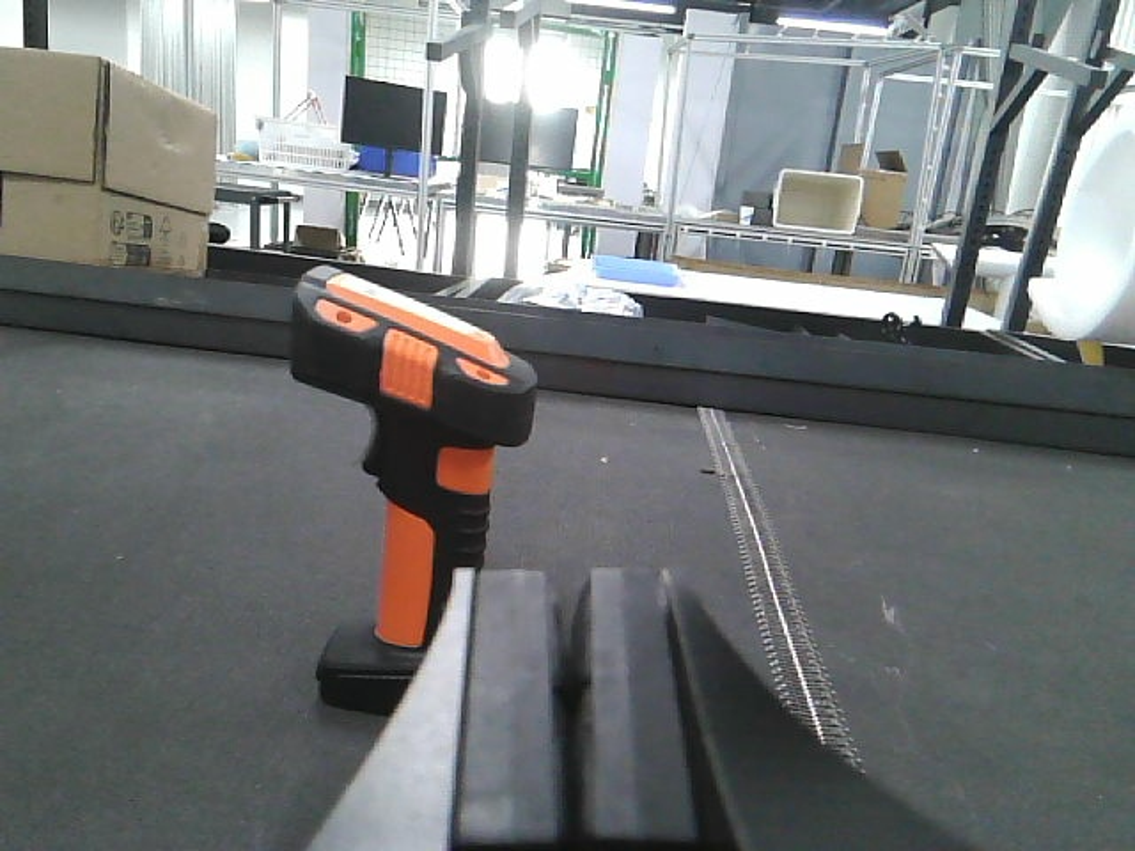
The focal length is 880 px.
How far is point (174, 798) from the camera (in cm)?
31.9
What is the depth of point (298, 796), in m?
0.326
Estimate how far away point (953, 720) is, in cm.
41.8
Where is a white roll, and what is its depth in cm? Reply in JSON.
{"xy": [1086, 302], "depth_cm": 134.4}
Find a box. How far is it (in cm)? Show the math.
Location: (109, 155)
Edge pixels: (93, 263), (112, 64)
Span in the image = √((112 − 93)² + (263 − 64)²) = 200 px
Actual span ≈ 21.1 cm
Distance = focal length × actual span / span in the image = 880 × 21.1 / 200 = 92.8 cm
